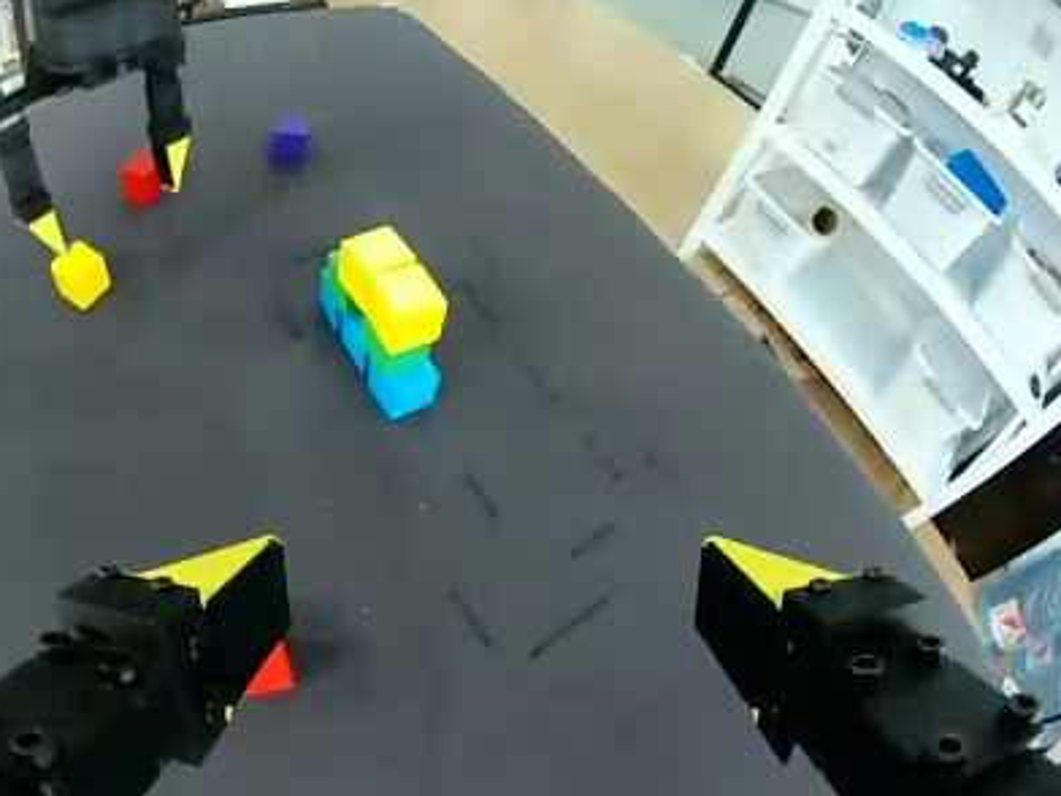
**Does the width of the yellow cube at pixel (407, 318) exceed 0.091 meters? Write 1 for yes and 0 for no.**
0

**How far from the camera would you say the yellow cube at pixel (407, 318) is? Reply in plain English.**
Estimated at 0.277 meters.

